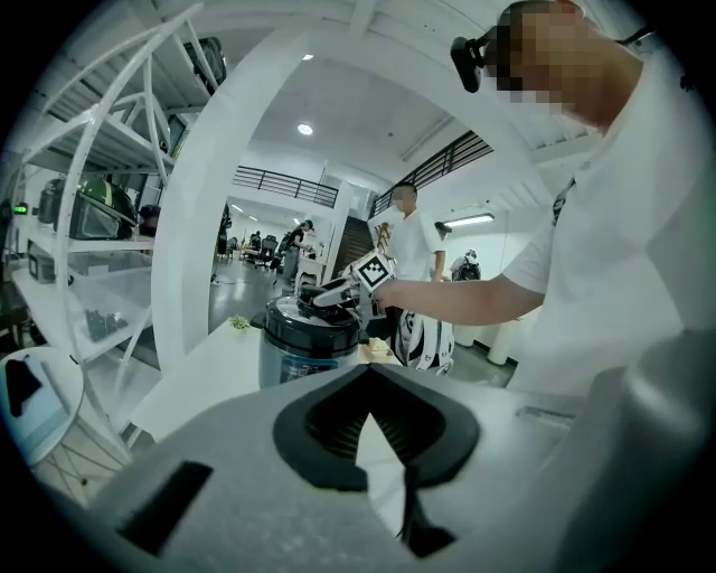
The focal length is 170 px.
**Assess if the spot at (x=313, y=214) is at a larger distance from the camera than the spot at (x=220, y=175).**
Yep

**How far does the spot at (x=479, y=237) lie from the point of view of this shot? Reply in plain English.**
Seen from the camera, the spot at (x=479, y=237) lies at a depth of 9.9 feet.

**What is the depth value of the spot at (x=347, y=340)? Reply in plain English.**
The picture puts the spot at (x=347, y=340) at a depth of 1.2 feet.

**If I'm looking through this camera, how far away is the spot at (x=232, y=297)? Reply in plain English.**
From the look of it, the spot at (x=232, y=297) is 7.4 feet from the camera.

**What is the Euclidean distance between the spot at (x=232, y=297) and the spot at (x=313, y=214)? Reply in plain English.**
The distance of the spot at (x=232, y=297) from the spot at (x=313, y=214) is about 14.5 feet.

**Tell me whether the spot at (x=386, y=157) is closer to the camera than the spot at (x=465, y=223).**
Nope

